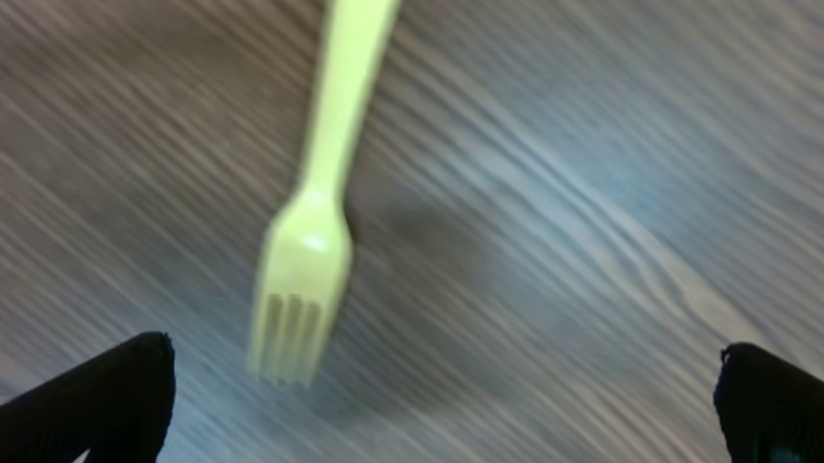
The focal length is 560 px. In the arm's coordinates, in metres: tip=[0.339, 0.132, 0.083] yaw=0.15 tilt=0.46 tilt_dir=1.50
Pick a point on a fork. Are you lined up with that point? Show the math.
Fork: pixel (308, 243)
Where the gripper would land: (416, 264)
Gap right in the image ≈ -0.034 m
Gap up in the image ≈ 0.008 m
Image right, in the arm's axes = (cos(yaw), sin(yaw)) = (cos(0.15), sin(0.15)) = (0.989, 0.149)
Image up, in the arm's axes = (-sin(yaw), cos(yaw)) = (-0.149, 0.989)
Move = gap right × image right + gap up × image up = -0.034 × (0.989, 0.149) + 0.008 × (-0.149, 0.989) = (-0.035, 0.003) m
New position = tip + move = (0.339, 0.132) + (-0.035, 0.003) = (0.304, 0.135) m
Distance to move = √((-0.035)² + 0.003²) = 0.035 m
Lined up (within 0.02 m)? 0.035 ≥ 0.02, so no
